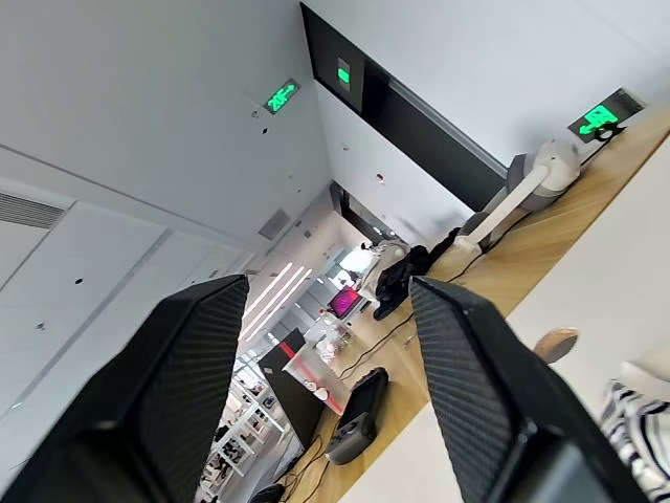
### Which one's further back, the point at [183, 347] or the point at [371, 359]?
point at [371, 359]

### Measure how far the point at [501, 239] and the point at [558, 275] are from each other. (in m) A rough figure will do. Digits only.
0.34

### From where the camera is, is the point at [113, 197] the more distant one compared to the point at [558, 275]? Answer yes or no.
yes

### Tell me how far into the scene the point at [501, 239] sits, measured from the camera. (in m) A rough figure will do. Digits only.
0.72

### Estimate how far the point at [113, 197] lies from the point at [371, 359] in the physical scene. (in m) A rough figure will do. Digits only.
2.11

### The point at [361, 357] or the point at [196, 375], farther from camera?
point at [361, 357]

